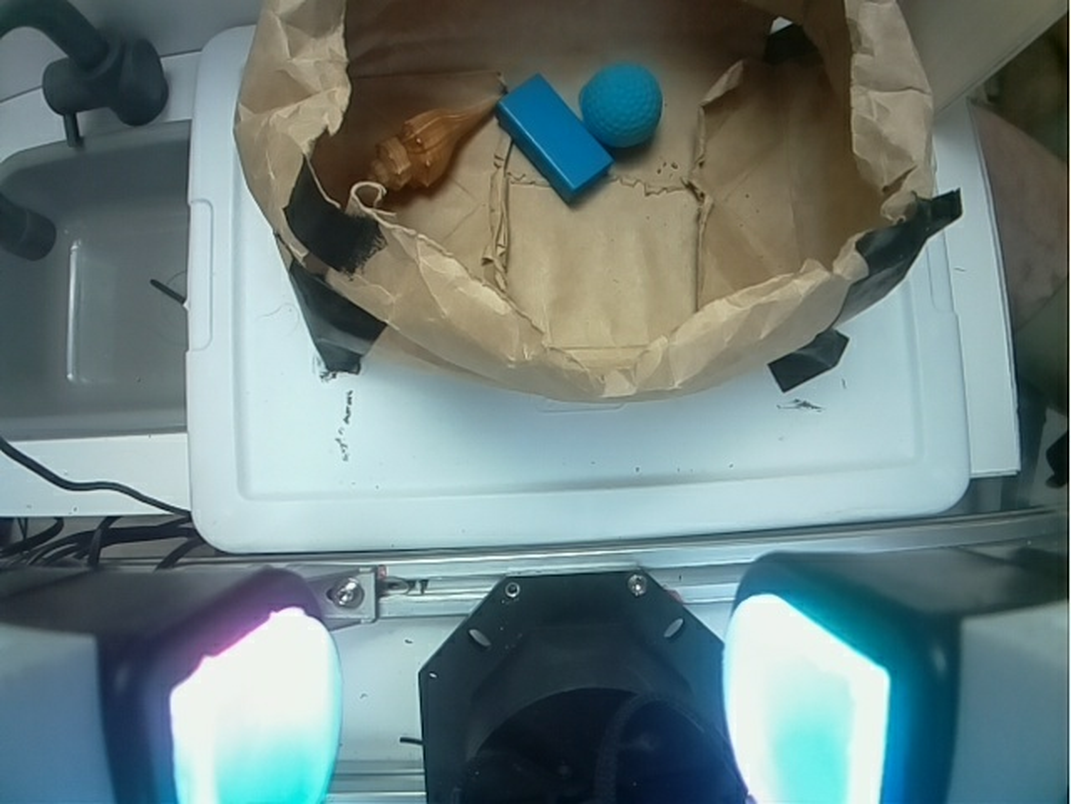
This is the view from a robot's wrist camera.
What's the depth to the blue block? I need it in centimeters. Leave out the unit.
27.4
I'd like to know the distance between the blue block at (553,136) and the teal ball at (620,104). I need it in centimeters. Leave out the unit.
3.6
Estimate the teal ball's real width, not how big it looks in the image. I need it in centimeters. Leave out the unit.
4.0
